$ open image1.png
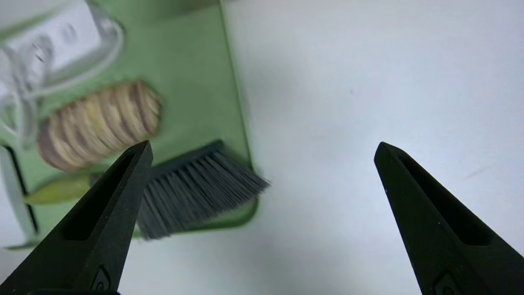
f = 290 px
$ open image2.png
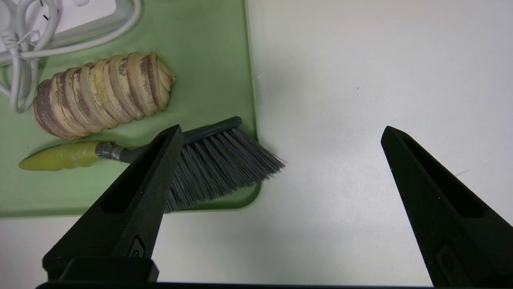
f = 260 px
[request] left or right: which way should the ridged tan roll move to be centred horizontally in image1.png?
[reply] Right
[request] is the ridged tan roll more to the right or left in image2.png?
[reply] Left
